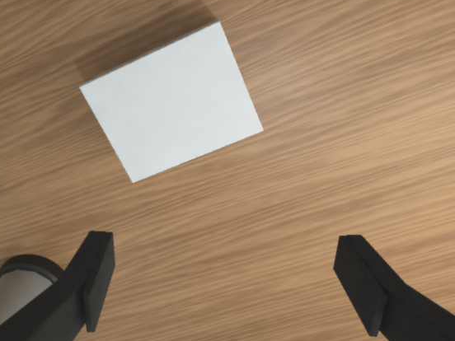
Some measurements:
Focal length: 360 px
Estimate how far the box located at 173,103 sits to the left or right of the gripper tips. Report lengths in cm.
2.5 centimetres to the left, roughly.
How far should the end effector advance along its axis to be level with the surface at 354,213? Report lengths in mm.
252 millimetres forward.
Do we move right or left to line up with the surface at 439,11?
That's right.
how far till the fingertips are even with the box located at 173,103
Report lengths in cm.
19.9 centimetres from the fingertips.
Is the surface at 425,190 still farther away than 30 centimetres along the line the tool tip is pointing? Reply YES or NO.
NO
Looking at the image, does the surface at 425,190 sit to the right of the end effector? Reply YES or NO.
YES
